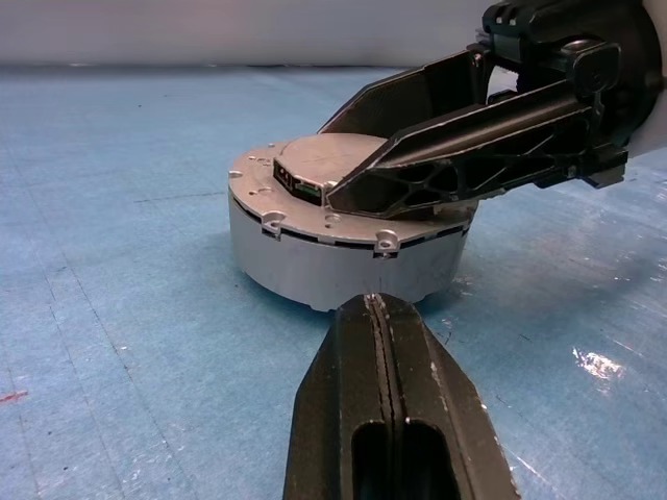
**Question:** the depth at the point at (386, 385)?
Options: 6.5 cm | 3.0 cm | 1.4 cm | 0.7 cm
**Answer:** 6.5 cm

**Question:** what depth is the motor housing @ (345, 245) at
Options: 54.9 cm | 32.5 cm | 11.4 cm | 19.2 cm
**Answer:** 11.4 cm

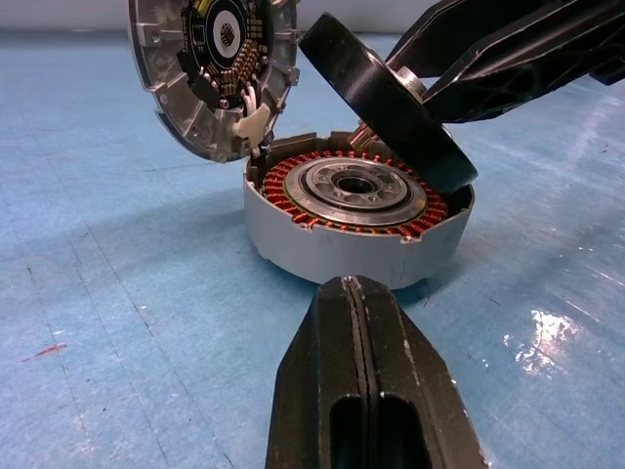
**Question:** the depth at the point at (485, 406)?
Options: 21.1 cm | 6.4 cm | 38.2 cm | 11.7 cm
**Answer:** 11.7 cm

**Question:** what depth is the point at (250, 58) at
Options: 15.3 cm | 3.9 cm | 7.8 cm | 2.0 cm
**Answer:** 15.3 cm

